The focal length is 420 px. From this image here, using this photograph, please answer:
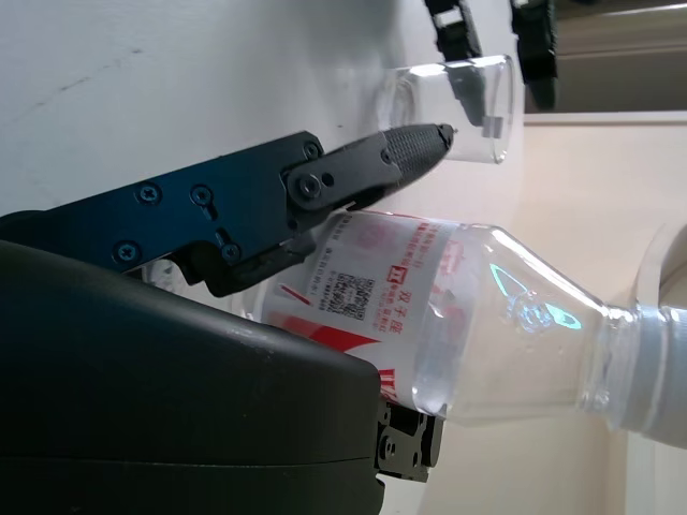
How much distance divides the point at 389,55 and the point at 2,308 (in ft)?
1.00

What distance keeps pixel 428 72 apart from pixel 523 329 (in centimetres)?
24.4

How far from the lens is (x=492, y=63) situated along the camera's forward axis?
0.28m

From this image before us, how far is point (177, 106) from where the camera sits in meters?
0.17

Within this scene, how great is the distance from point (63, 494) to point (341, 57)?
0.26 m

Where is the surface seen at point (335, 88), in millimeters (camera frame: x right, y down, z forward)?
(-10, -103, 255)

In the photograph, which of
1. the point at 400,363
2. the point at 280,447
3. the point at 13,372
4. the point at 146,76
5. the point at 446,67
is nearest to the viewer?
the point at 13,372

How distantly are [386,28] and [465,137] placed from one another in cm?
9.4

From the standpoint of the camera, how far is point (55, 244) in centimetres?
6.8

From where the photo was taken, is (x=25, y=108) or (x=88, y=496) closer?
(x=88, y=496)

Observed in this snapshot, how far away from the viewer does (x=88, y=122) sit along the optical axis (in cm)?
13.7

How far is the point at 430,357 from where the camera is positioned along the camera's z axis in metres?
0.10

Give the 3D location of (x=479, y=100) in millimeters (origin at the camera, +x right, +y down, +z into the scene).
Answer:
(86, -107, 285)

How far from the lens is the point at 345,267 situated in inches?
4.19

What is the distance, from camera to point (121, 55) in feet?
0.47

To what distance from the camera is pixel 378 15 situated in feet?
0.92

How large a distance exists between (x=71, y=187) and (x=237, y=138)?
7.8cm

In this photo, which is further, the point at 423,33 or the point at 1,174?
the point at 423,33

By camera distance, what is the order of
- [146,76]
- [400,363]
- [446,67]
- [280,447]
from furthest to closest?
[446,67]
[146,76]
[400,363]
[280,447]

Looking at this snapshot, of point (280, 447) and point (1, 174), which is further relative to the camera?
point (1, 174)

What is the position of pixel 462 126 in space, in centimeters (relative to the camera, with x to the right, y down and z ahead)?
(7.6, -9.2, 29.1)

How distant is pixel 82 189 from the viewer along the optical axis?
13.9 cm
